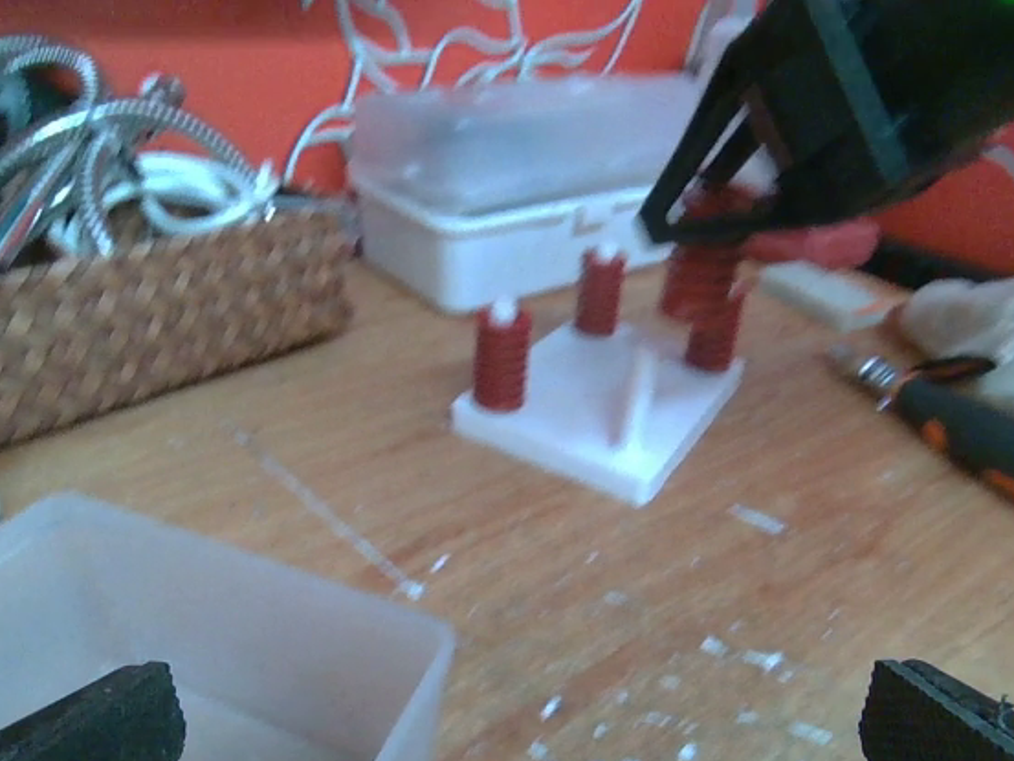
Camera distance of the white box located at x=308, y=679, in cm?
22.0
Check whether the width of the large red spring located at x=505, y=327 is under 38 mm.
Yes
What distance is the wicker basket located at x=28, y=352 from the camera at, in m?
0.342
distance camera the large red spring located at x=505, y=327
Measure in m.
0.365
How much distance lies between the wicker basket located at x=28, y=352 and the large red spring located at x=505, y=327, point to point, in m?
0.232
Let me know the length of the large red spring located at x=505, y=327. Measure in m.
0.058
